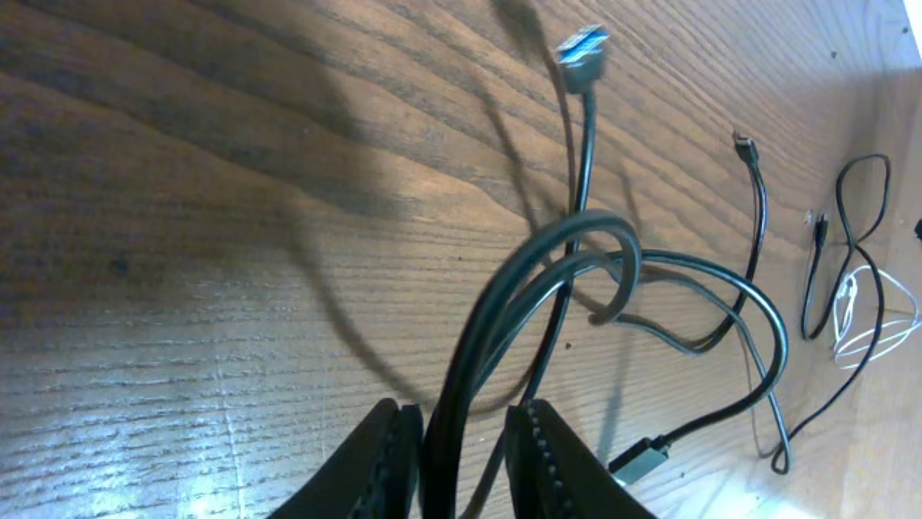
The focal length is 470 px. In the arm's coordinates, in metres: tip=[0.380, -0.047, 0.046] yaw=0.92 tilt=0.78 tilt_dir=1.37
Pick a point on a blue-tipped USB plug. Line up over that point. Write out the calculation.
Blue-tipped USB plug: at (581, 51)
Going straight down, the gripper lands at: (332, 354)
Offset right in the image ≈ 0.111 m
Offset up in the image ≈ 0.105 m
Image right, in the arm's axes = (cos(yaw), sin(yaw)) = (cos(0.92), sin(0.92)) = (0.606, 0.796)
Image up, in the arm's axes = (-sin(yaw), cos(yaw)) = (-0.796, 0.606)
Move = offset right × image right + offset up × image up = 0.111 × (0.606, 0.796) + 0.105 × (-0.796, 0.606) = (-0.016, 0.152) m
New position = tip + move = (0.380, -0.047) + (-0.016, 0.152) = (0.364, 0.105) m
Distance to move = √((-0.016)² + 0.152²) = 0.153 m
Lined up before the move (within 0.02 m)? 0.153 ≥ 0.02, so no
